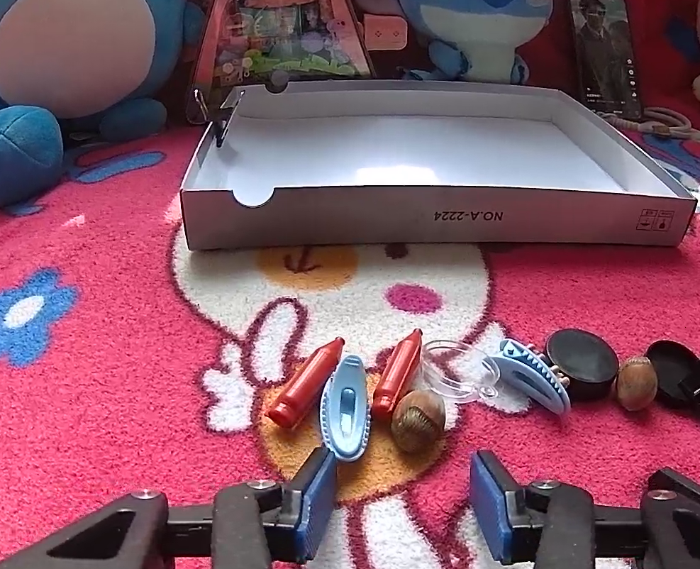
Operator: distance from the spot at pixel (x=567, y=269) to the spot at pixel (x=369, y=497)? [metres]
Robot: 0.173 m
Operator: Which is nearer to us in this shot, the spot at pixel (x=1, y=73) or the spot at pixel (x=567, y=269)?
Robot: the spot at pixel (x=567, y=269)
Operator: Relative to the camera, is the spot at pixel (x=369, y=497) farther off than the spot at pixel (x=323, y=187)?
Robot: nope
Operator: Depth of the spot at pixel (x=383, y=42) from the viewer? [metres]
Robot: 0.458 m
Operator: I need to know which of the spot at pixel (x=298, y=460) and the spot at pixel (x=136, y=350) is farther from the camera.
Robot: the spot at pixel (x=136, y=350)
